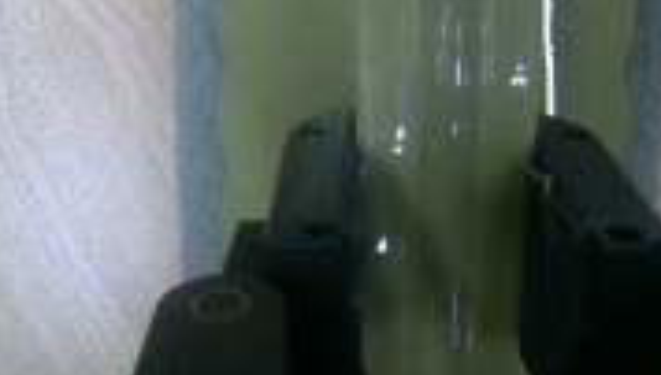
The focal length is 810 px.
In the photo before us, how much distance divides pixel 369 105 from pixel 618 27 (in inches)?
1.63

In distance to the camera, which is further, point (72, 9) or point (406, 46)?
point (72, 9)

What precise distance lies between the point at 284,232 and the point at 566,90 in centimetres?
4.9

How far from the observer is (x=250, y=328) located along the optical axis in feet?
0.227

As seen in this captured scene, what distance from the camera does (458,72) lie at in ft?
0.302

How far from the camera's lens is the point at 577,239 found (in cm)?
7.8

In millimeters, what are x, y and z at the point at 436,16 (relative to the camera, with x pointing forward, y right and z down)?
(92, 12, -20)

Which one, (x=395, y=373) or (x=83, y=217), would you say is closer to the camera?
(x=395, y=373)

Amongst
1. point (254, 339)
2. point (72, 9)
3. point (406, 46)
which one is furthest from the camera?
point (72, 9)

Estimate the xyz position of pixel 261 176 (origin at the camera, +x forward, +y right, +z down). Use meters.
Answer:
(0.114, -0.010, -0.002)

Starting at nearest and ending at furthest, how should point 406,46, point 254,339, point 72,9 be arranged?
point 254,339, point 406,46, point 72,9

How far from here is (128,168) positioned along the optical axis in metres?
0.170

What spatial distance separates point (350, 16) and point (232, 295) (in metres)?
0.039

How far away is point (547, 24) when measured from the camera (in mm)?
98

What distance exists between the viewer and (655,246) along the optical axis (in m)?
0.074

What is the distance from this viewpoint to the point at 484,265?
0.094 m

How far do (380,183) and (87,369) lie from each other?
111 mm

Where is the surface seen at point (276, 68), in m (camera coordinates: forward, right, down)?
(0.106, -0.007, -0.016)

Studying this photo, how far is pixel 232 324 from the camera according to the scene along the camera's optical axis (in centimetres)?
7.0

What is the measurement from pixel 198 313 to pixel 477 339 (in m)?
0.038

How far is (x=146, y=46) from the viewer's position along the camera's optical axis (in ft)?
0.542

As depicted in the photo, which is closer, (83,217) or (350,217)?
(350,217)

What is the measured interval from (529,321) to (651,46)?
0.062m
